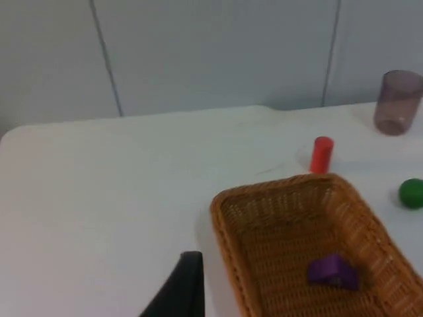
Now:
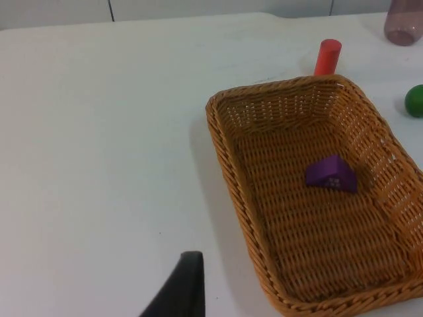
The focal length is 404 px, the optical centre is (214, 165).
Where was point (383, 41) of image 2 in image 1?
[374, 131]
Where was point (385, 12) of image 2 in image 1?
[374, 102]
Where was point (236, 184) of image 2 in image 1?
[240, 288]
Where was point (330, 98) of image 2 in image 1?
[327, 194]
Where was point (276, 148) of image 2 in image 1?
[278, 244]
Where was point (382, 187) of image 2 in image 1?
[382, 285]
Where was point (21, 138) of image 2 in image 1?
[33, 236]
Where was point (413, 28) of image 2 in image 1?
[401, 118]
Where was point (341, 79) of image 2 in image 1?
[336, 178]
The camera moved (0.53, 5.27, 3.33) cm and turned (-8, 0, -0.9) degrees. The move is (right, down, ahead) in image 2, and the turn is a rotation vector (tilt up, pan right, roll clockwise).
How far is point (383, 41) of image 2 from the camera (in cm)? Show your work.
In image 1: (374, 131)
Lens distortion: small
Without the rotation = (374, 131) rotated by (8, 0, 0.9) degrees = (378, 76)
Disparity in y = 76 - 41 = 35 px
Pixels from centre = 76 - 165 = -89 px
Depth = (focal length × move down - pixels from centre × move ahead) / disparity = (404 × 5.27 - (-89) × 3.33) / 35 = (2129.08 - (-296.37)) / 35 = 2425.45 / 35 = 69.3 cm
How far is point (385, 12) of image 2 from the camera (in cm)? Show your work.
In image 1: (374, 102)
Lens distortion: small
Without the rotation = (374, 102) rotated by (8, 0, 0.9) degrees = (381, 45)
Disparity in y = 45 - 12 = 33 px
Pixels from centre = 45 - 165 = -120 px
Depth = (focal length × move down - pixels from centre × move ahead) / disparity = (404 × 5.27 - (-120) × 3.33) / 33 = (2129.08 - (-399.6)) / 33 = 2528.68 / 33 = 76.6 cm
